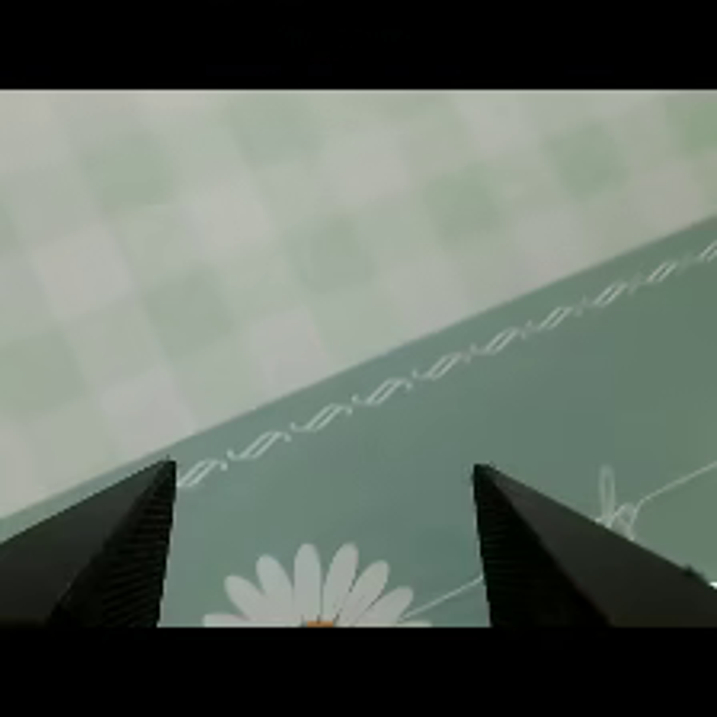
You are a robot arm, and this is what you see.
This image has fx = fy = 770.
Q1. What depth does the camera see the spot at (24, 452) at? Use m. Number only.
A1. 0.360

Q2. Quick one: depth of the spot at (504, 110)? Use m. Number only.
A2. 0.414

Q3. Distance from the spot at (446, 504) to the spot at (331, 206)? Use m. Number only.
A3. 0.163

Q4. Estimate depth: the spot at (446, 504). Use m. Number only.
A4. 0.394

Q5. depth from camera for the spot at (27, 388)
Use m. Number only.
A5. 0.361

Q6. Checking: how far is the spot at (321, 196) from my camera right now? Use m. Number only.
A6. 0.391

Q7. Distance of the spot at (331, 206) from the lens? Use m. Number only.
A7. 0.392

